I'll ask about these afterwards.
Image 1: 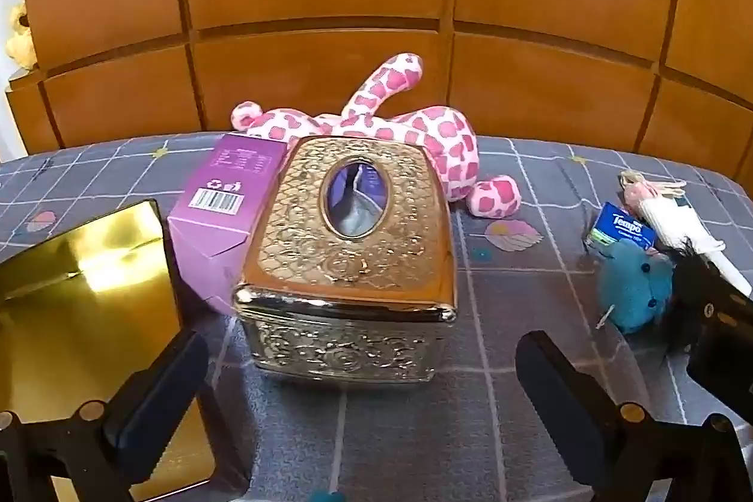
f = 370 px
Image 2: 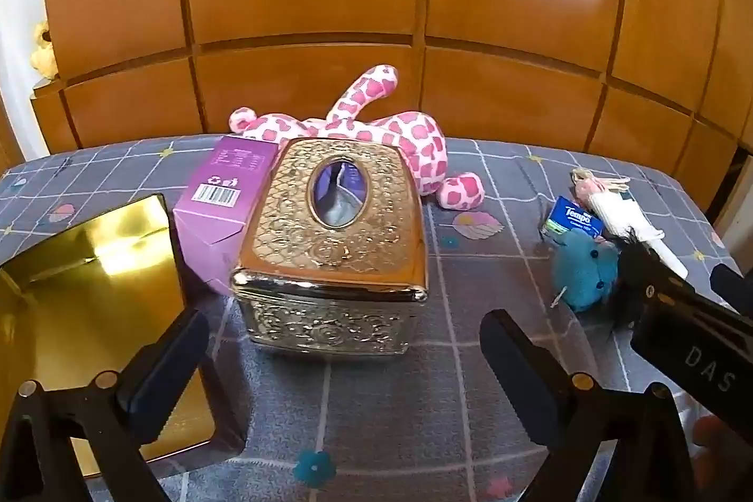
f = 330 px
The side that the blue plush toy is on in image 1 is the right.
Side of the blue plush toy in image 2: right.
